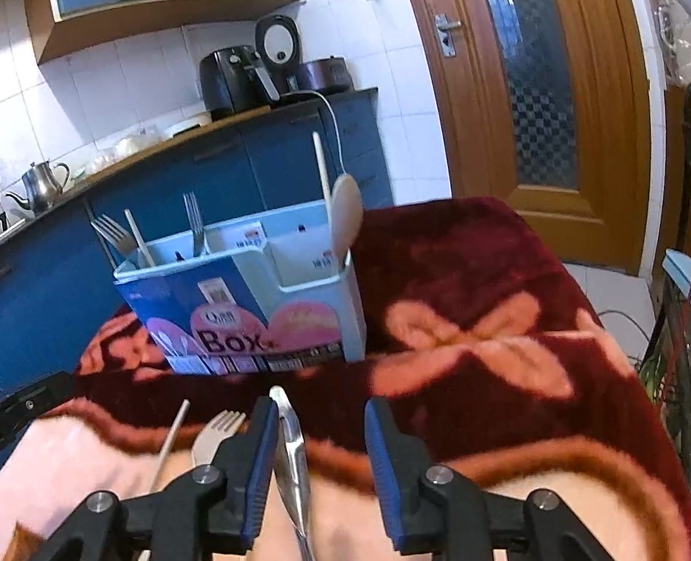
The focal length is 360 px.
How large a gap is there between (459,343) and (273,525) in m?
0.20

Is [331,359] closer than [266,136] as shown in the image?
Yes

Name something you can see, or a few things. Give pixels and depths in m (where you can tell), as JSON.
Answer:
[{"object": "spoon", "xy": [345, 217], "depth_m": 0.208}, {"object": "wooden fork", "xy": [216, 431]}, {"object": "metal utensil", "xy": [298, 487], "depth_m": 0.176}, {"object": "blue utensil box", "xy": [254, 308], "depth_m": 0.242}]

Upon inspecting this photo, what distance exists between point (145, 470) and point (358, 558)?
0.555 ft

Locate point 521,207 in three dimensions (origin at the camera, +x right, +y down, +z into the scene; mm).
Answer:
(723, -310, 1339)

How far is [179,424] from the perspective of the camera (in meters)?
0.24

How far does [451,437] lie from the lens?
192mm

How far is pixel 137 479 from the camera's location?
200 millimetres

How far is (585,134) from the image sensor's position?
104.8 cm

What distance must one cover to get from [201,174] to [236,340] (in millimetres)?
711

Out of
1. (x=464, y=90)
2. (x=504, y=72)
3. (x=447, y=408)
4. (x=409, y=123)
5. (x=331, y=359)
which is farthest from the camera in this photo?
(x=409, y=123)

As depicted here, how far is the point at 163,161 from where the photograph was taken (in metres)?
0.74

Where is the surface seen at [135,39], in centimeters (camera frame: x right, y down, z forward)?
(-77.8, -97.3, 99.3)

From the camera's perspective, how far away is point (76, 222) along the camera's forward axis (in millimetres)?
585

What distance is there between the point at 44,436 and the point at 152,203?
23.65 inches

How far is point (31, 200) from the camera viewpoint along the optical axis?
76.3cm

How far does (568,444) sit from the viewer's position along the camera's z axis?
6.40 inches

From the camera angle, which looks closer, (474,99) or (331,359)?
(331,359)
